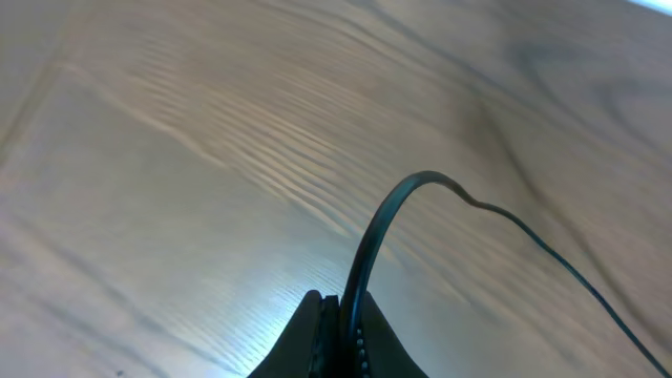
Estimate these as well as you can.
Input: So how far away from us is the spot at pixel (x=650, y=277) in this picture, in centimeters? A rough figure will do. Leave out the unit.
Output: 31
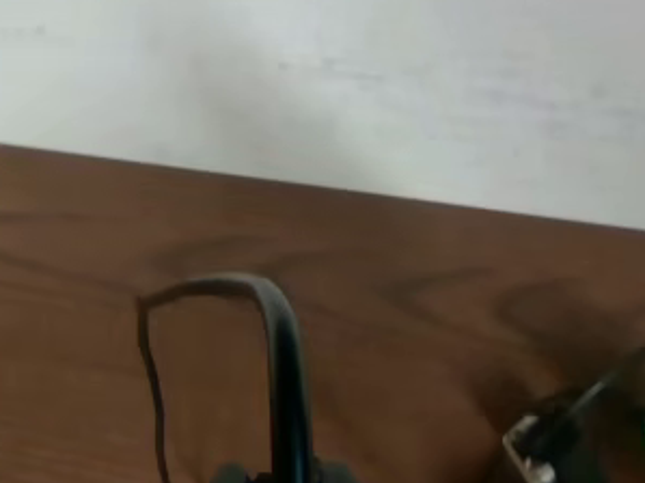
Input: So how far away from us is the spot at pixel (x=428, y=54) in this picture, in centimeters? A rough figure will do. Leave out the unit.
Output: 53
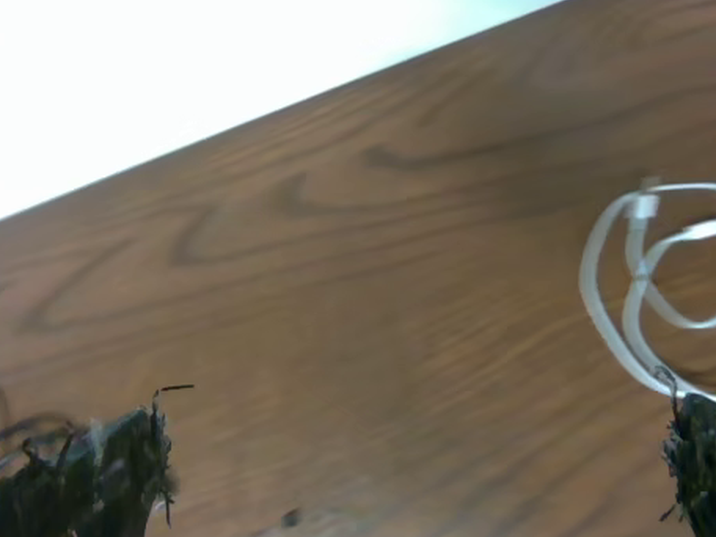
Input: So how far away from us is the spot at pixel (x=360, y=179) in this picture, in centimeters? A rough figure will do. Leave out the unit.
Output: 38
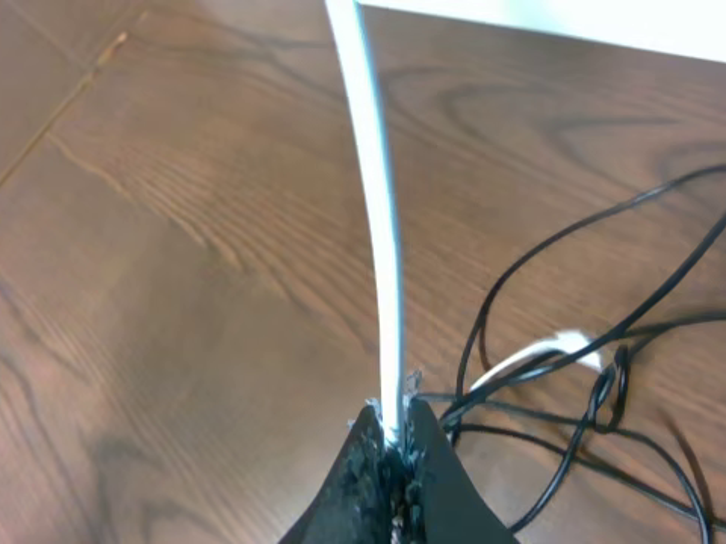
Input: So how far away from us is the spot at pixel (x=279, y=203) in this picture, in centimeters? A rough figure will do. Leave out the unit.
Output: 51
